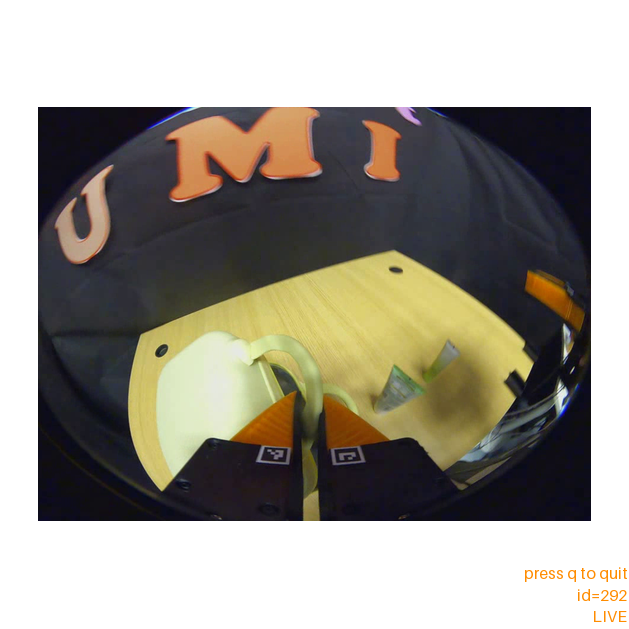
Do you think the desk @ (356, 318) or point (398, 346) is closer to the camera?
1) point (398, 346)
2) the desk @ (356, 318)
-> 1)
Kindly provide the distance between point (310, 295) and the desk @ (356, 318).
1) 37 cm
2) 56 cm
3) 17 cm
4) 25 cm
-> 3)
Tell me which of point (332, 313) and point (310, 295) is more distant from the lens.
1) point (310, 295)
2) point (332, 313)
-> 1)
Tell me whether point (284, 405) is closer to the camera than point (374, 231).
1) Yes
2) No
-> 1)
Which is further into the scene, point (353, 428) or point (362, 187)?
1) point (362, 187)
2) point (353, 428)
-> 1)
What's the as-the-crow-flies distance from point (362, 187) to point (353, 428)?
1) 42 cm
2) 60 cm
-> 2)
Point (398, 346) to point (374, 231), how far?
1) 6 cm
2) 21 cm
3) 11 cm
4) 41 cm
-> 4)
